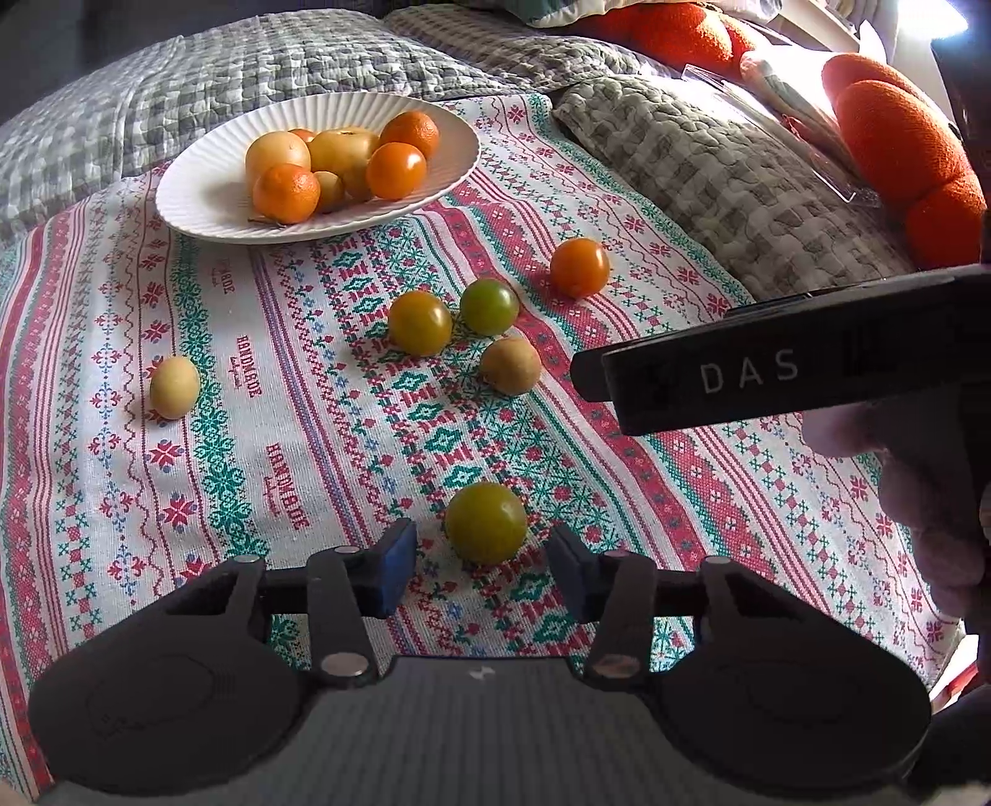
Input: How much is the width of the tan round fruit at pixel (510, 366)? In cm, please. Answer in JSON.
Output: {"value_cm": 2.6}
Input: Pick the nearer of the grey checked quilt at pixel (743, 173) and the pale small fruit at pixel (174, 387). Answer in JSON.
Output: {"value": "pale small fruit"}
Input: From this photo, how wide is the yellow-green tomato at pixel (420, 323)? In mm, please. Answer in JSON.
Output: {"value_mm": 30}
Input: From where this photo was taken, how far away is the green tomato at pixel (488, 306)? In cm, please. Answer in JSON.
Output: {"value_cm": 21.1}
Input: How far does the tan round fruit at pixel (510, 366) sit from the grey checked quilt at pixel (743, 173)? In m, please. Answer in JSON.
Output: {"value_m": 0.267}
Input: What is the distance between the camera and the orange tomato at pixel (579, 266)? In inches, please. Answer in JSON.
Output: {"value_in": 9.1}
